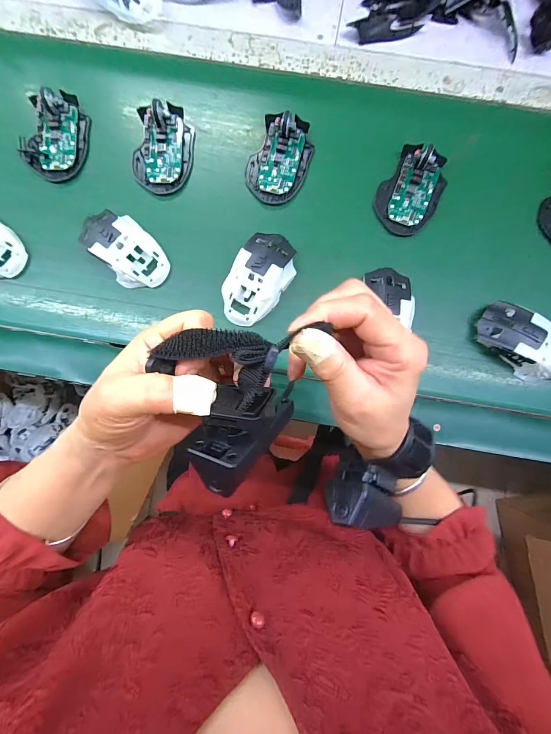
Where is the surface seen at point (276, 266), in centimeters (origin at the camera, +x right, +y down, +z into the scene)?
(0.2, -11.5, 35.9)

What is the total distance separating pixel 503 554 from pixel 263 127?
133.2 cm

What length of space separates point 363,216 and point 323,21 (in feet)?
0.959

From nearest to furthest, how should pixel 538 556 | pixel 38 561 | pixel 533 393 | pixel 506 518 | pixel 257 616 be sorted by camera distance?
pixel 257 616, pixel 38 561, pixel 533 393, pixel 538 556, pixel 506 518

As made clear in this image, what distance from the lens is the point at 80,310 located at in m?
0.386

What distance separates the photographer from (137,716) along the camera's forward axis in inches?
6.07

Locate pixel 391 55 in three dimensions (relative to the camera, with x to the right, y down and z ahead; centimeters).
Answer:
(15.8, -42.2, 42.1)

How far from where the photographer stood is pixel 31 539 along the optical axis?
0.747 ft

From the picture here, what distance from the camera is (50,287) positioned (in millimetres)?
388

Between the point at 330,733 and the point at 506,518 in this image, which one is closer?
the point at 330,733

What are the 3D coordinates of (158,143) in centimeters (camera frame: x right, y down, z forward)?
(-14.7, -28.3, 39.8)

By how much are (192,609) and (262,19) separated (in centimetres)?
66.8

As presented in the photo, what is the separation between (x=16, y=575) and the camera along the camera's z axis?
0.766 ft

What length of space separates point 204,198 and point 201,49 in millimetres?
216

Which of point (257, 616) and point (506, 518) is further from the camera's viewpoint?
point (506, 518)

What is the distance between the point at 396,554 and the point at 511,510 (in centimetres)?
98.2

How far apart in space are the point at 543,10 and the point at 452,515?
2.132 ft

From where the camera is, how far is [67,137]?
1.318 ft

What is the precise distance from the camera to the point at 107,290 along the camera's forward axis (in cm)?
38.8

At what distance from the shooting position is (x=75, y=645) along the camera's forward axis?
0.566 ft

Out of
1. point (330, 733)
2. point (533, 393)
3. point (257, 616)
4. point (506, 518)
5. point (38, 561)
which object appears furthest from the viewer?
point (506, 518)

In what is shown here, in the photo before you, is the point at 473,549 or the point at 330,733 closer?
the point at 330,733

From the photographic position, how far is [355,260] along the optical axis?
0.377m
